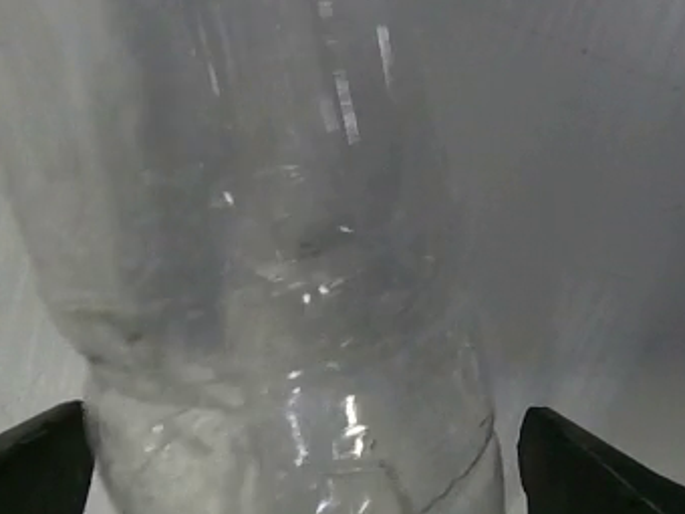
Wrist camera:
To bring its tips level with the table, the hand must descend 1.8 cm.
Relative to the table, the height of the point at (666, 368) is 0.0 cm.
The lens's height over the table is 14.8 cm.
